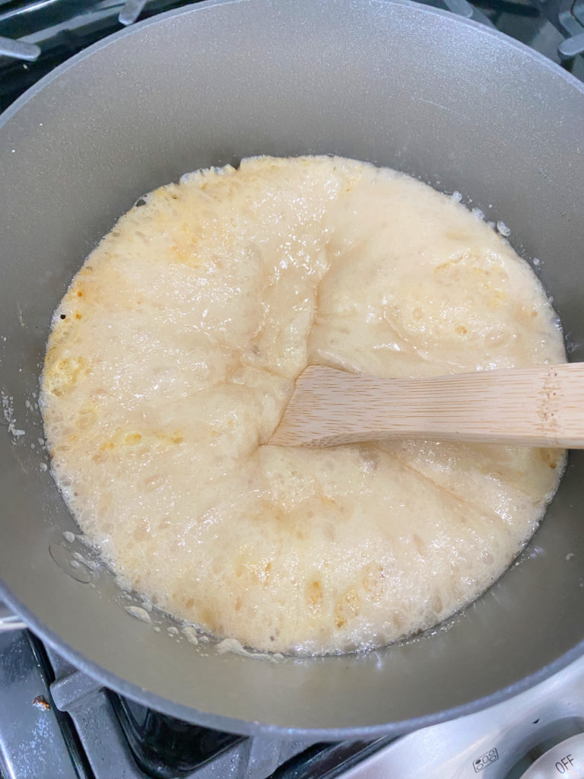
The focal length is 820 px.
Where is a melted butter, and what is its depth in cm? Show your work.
Pixel: (229, 383)
Edges: (182, 181), (408, 633)
Apparent size = √((408 − 182)² + (633 − 181)²) = 505 px
Real size ≈ 20.0 cm
Distance = focal length × real size ÷ apparent size = 820 × 20.0 ÷ 505 = 32.5 cm
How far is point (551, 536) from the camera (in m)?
0.311
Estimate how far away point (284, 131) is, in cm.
36.4
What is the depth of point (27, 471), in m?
0.301
